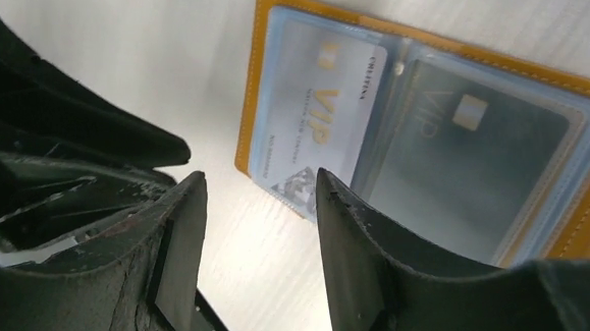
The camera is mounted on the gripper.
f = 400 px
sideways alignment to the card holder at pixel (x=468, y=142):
right by 0.073 m
